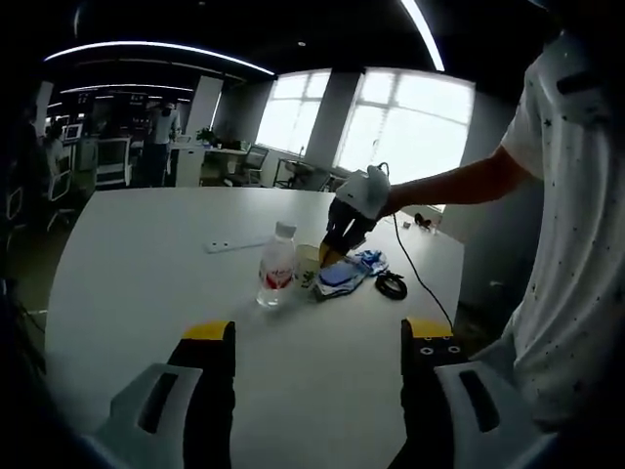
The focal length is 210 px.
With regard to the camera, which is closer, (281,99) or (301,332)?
(301,332)

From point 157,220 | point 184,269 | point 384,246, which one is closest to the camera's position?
point 184,269

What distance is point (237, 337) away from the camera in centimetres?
28.6

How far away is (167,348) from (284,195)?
106.1 centimetres

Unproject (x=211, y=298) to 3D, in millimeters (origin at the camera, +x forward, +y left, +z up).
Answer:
(342, 206, -128)

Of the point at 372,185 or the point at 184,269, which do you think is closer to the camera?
the point at 372,185

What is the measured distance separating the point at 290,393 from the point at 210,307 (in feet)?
0.68

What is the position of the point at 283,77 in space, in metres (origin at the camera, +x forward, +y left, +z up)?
(3.665, 0.791, 3.495)

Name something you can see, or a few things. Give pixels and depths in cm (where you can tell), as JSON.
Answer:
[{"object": "pale cream paper cup", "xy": [308, 264], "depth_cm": 38.5}, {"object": "large white table", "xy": [146, 264], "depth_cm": 33.9}, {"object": "black cable", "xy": [422, 278]}, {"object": "flat white power strip", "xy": [234, 243], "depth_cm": 55.1}]

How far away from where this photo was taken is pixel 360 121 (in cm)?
272.8

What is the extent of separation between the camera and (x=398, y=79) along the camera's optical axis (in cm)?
219.0

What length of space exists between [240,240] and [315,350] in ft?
1.28

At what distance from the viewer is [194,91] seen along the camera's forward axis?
3.93 m

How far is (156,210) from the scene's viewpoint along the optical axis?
0.56m

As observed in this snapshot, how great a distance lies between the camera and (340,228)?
0.38m

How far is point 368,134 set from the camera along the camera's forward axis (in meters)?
2.68

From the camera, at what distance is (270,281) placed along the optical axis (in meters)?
0.34

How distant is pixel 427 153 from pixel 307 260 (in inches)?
97.50
